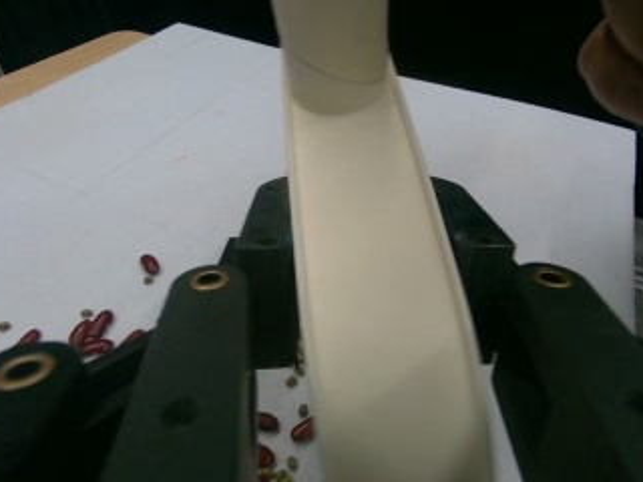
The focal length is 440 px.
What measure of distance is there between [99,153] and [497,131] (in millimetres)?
327

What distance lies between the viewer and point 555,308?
71 mm

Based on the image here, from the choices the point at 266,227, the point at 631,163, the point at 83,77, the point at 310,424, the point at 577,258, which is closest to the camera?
the point at 266,227

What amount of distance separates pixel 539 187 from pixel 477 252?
0.276 m

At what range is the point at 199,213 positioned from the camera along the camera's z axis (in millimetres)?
290

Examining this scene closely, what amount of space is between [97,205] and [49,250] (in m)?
0.043

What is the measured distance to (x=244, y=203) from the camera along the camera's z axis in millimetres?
298

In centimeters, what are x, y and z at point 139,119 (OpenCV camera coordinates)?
(-15.4, -10.3, 37.4)

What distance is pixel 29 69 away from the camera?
1.548 ft

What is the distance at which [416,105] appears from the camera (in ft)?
1.333

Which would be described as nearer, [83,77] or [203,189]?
[203,189]

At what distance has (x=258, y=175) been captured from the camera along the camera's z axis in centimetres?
32.1

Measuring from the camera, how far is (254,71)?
0.449 metres

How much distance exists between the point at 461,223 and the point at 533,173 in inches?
11.12

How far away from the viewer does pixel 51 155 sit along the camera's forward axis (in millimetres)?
333

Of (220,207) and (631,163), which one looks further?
(631,163)

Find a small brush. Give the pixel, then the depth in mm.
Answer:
(380, 302), 71 mm

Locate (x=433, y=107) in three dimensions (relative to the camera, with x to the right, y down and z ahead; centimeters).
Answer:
(10.4, -12.5, 40.3)
